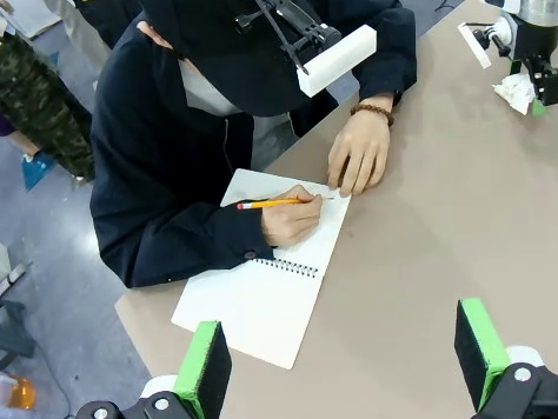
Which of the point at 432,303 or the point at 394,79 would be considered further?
the point at 394,79

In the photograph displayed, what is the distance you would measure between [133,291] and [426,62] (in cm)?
64.8

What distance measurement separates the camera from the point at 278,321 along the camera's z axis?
23.19 inches

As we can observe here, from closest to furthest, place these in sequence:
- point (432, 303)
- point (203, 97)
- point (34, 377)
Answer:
point (432, 303), point (203, 97), point (34, 377)

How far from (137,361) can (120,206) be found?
1182mm

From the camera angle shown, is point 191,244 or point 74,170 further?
point 74,170

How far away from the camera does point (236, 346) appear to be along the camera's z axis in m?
0.593

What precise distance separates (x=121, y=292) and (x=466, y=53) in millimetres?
1605

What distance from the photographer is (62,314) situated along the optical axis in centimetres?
178.9

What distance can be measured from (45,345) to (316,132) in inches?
69.37

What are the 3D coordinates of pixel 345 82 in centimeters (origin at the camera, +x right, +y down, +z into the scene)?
(30.2, -57.9, 187.5)

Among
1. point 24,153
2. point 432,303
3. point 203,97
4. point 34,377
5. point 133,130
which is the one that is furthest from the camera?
point 24,153

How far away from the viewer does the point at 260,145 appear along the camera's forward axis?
2.645 feet

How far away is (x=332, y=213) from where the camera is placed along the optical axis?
632 mm

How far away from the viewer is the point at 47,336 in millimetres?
1771

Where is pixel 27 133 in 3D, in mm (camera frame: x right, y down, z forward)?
(-1161, -336, 1704)

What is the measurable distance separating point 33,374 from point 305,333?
70.22 inches

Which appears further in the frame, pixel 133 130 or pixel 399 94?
pixel 399 94

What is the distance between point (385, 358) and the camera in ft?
1.717

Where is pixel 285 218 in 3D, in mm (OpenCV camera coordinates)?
(9, 12, 596)

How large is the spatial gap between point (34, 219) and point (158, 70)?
196.5 cm

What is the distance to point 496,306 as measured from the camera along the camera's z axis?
1.642 ft

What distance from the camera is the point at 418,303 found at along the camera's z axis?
0.538 metres
